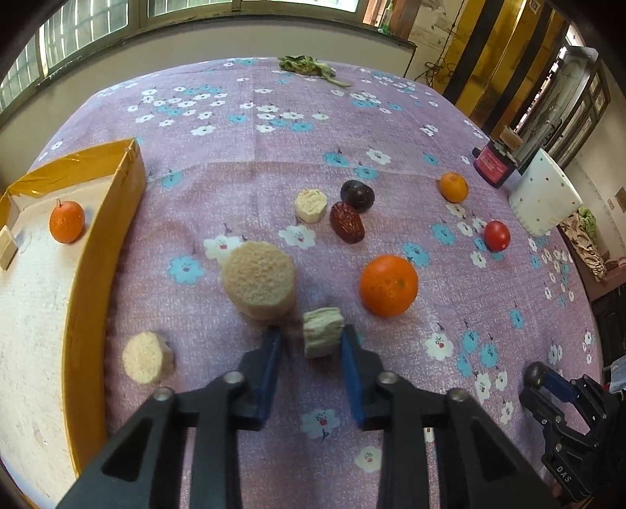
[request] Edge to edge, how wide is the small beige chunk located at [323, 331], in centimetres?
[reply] Somewhere near 2.0 centimetres.
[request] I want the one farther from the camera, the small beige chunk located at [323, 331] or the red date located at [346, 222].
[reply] Farther: the red date
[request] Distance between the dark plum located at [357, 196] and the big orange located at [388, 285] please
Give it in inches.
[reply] About 2.8 inches, straight-line.
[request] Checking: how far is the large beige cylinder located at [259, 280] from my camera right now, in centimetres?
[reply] About 11.2 centimetres from the camera.
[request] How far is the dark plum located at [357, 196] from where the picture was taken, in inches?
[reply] 6.3 inches, roughly.
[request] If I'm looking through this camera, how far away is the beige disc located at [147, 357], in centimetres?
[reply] That's 9.5 centimetres.
